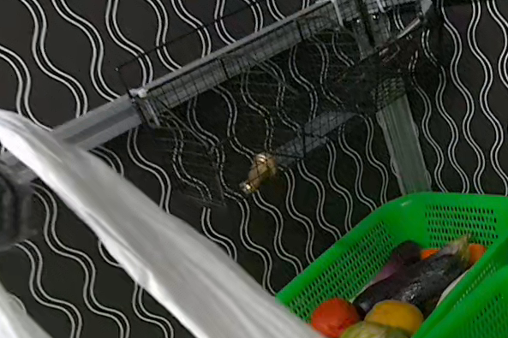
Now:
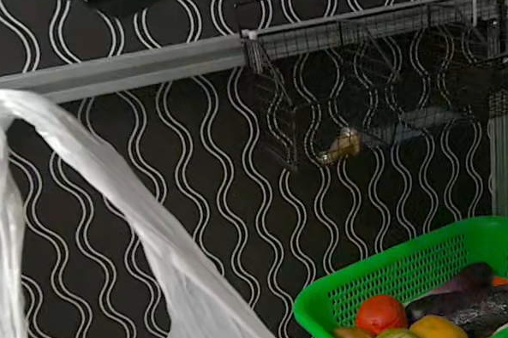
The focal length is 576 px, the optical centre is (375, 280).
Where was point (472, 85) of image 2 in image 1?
[356, 84]
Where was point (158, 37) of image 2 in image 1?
[47, 120]
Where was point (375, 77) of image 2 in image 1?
[265, 100]
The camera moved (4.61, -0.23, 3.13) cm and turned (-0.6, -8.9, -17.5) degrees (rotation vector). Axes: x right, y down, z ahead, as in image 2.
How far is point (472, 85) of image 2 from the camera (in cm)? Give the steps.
Same point in image 1: (356, 84)
Lens distortion: small, but non-square pixels can throw off triangulation
Depth by eye ≈ 68.3 cm
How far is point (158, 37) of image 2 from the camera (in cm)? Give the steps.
Same point in image 1: (47, 120)
Lens distortion: small, but non-square pixels can throw off triangulation
Depth by eye ≈ 61.7 cm
